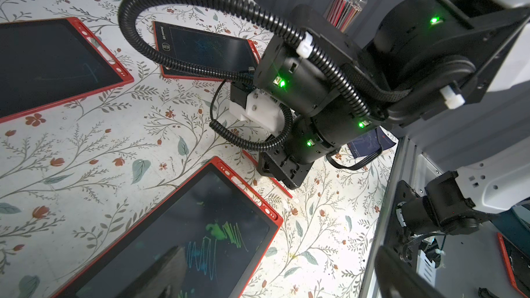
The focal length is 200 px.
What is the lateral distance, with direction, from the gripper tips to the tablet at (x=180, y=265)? Left 4.6 centimeters
